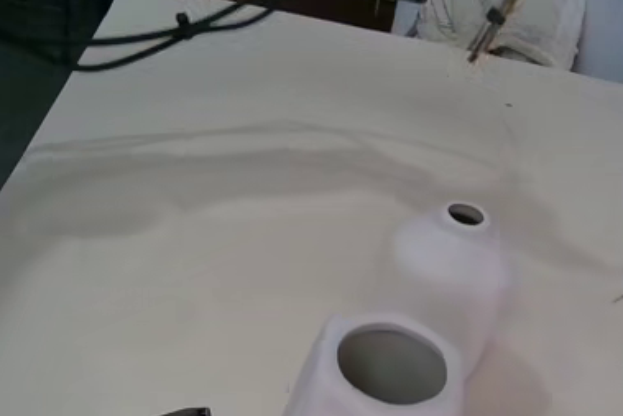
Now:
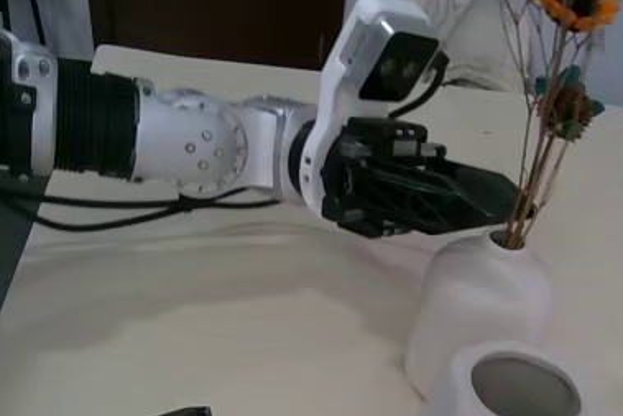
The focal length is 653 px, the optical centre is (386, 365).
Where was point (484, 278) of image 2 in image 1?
[442, 250]
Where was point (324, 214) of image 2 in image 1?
moved
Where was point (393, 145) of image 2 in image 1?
moved
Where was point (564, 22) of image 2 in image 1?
moved
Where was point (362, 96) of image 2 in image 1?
moved
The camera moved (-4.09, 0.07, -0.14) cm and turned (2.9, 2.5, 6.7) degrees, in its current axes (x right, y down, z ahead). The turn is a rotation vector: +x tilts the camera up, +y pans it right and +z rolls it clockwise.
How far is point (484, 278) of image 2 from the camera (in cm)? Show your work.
Match in image 1: (442, 250)
Lens distortion: small
Corrected for the turn = (442, 250) rotated by (-2.9, -2.5, -6.7) degrees = (401, 280)
Parallax in x = 401 - 484 = -83 px
Pixels from centre = 401 - 386 = 15 px
Depth = (focal length * move right - pixels from centre * move ahead) / parallax = (653 * (-4.09) - 15 * (-0.14)) / (-83) = (-2670.77 - (-2.1)) / (-83) = -2668.67 / (-83) = 32.2 cm
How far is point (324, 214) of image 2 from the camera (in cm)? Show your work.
Match in image 1: it moved, so can't triangulate
Depth: about 37.1 cm
